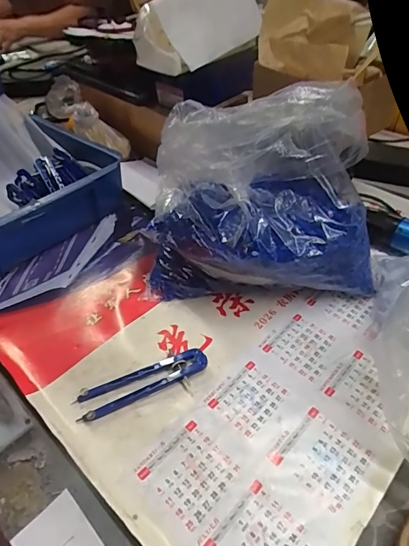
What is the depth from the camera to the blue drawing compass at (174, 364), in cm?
36.6
